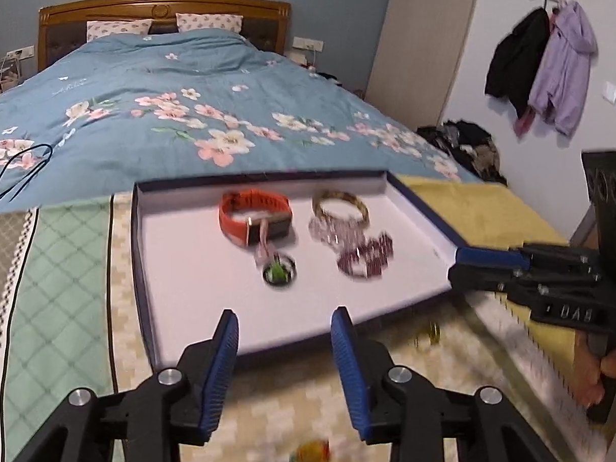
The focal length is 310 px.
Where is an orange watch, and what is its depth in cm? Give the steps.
Position in the image: (243, 232)
Opposite edges: (219, 221), (291, 212)
Size in pixels = √((291 - 219)² + (221 - 212)²) = 73 px
True size ≈ 6.3 cm
Distance from the camera = focal length · true size / size in pixels = 310 · 6.3 / 73 = 26.8 cm
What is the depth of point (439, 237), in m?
0.317
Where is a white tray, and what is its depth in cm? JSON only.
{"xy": [193, 273], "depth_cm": 23.2}
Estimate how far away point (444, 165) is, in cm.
80.9
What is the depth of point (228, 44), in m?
1.571
